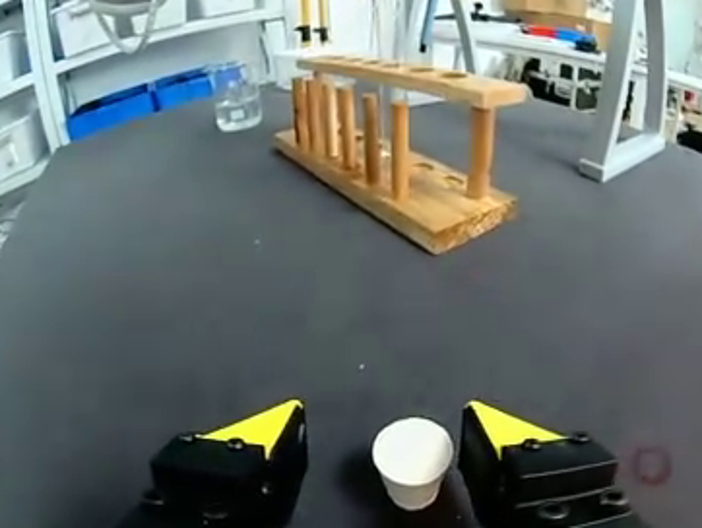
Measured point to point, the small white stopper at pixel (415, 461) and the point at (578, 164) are 31.3 centimeters apart.
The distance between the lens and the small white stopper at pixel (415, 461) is 9.7 centimeters.
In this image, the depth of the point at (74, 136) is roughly 142.7 centimeters.
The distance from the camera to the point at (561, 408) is 12.7 centimeters.
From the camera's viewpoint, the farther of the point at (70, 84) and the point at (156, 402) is the point at (70, 84).
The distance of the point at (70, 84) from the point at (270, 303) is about 234.9 centimeters.
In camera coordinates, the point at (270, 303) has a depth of 19.5 centimeters.
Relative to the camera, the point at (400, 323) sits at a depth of 17.6 centimeters.
